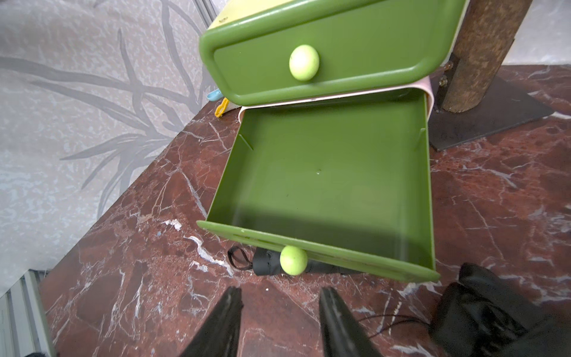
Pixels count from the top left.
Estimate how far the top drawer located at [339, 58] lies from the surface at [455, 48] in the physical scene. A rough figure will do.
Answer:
9 inches
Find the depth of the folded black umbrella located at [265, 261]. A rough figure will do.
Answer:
9 inches
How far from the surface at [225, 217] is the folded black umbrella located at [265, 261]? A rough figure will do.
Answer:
3 inches
